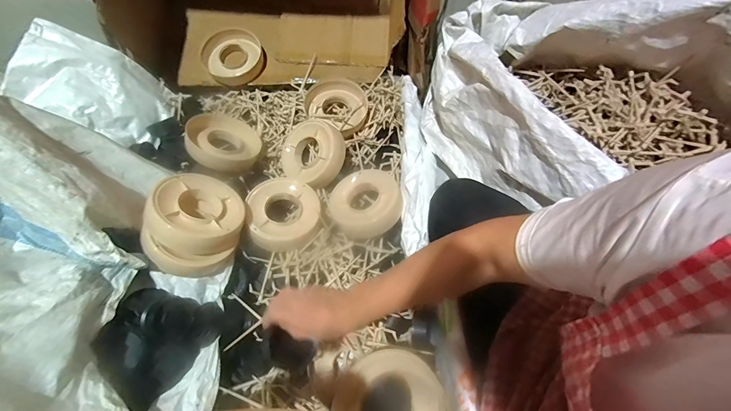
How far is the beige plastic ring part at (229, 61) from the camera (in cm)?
90.0
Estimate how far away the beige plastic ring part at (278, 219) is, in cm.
68.3
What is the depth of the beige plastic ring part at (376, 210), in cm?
69.1
